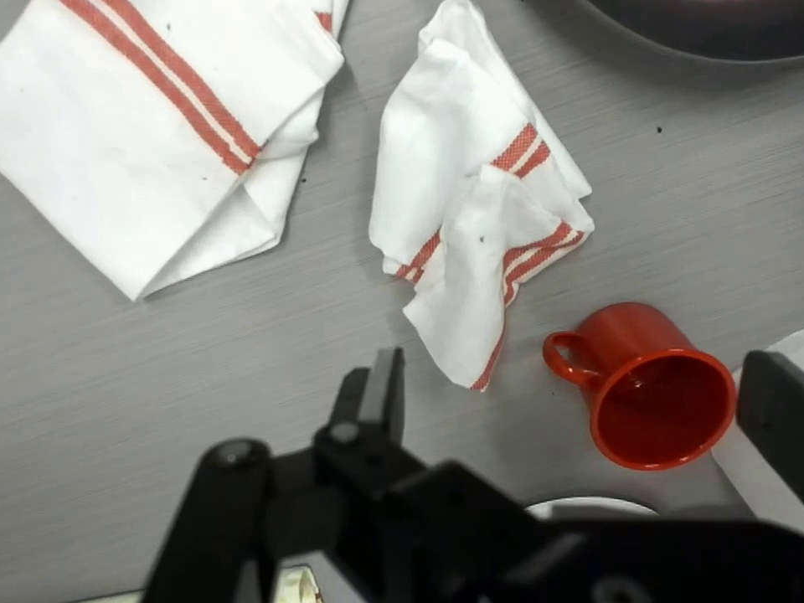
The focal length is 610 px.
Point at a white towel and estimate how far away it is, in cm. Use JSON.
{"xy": [481, 219], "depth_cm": 32.6}
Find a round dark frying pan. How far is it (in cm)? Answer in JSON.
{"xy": [723, 30], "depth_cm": 33.5}
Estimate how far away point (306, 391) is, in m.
0.449
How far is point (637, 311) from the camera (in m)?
0.409
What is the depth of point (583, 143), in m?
0.382
